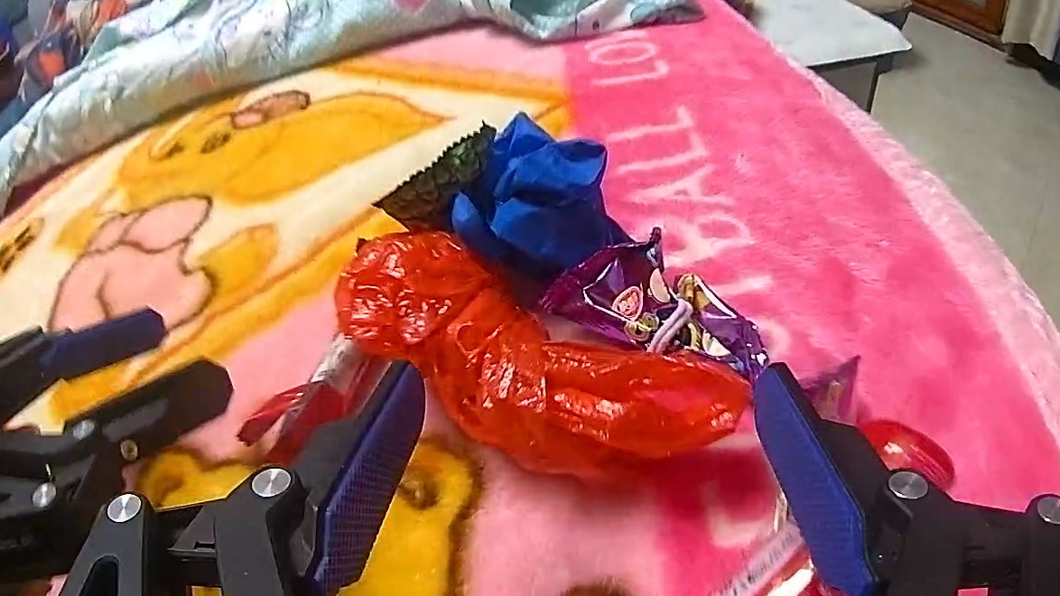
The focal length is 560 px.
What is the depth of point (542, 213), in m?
0.193
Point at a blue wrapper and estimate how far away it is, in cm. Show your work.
Pixel: (535, 199)
Endpoints: (481, 160), (609, 245)
Apparent span = √((609 − 481)² + (245 − 160)²) = 154 px
Real span ≈ 5.6 cm
Depth = focal length × real span / apparent span = 560 × 5.6 / 154 = 20.4 cm
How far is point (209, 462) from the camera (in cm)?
17.2
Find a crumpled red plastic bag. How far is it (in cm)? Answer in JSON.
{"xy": [540, 360], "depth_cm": 14.4}
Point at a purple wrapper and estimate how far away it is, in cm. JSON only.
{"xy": [647, 306], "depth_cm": 18.7}
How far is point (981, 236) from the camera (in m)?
0.228
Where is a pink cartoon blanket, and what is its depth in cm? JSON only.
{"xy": [821, 216], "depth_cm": 24.7}
